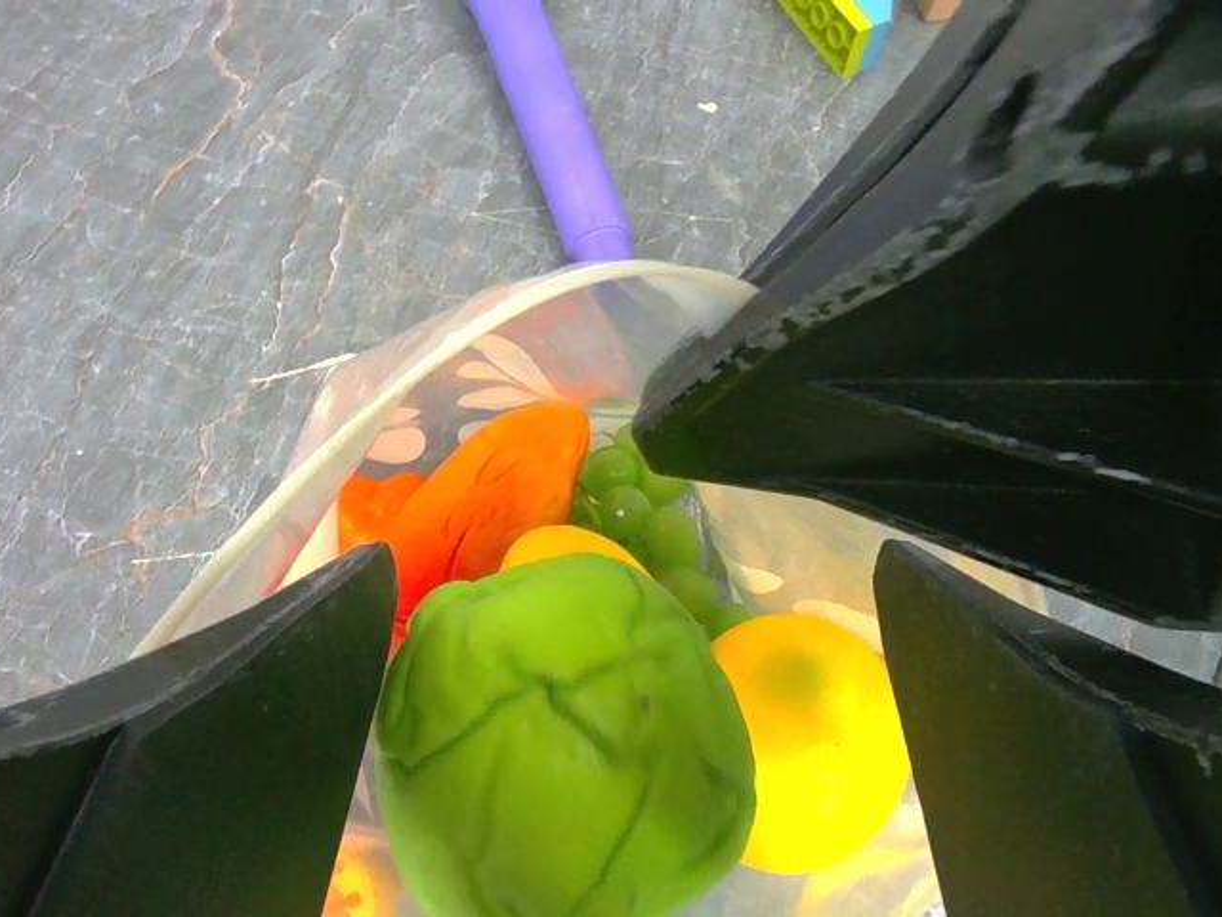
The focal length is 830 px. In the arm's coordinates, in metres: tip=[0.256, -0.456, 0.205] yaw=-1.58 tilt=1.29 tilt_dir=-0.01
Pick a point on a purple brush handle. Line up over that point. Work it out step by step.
Purple brush handle: at (581, 170)
Going straight down, the gripper lands at: (636, 563)
Offset right in the image ≈ -0.023 m
Offset up in the image ≈ 0.228 m
Image right, in the arm's axes = (cos(yaw), sin(yaw)) = (cos(-1.58), sin(-1.58)) = (-0.009, -1.000)
Image up, in the arm's axes = (-sin(yaw), cos(yaw)) = (1.000, -0.009)
Move = offset right · image right + offset up · image up = -0.023 · (-0.009, -1.000) + 0.228 · (1.000, -0.009) = (0.228, 0.021) m
Goal = tip + move = (0.256, -0.456) + (0.228, 0.021) = (0.484, -0.435) m
Distance to move = √(0.228² + 0.021²) = 0.229 m
Lined up already (within 0.02 m)? 0.229 ≥ 0.02, so no
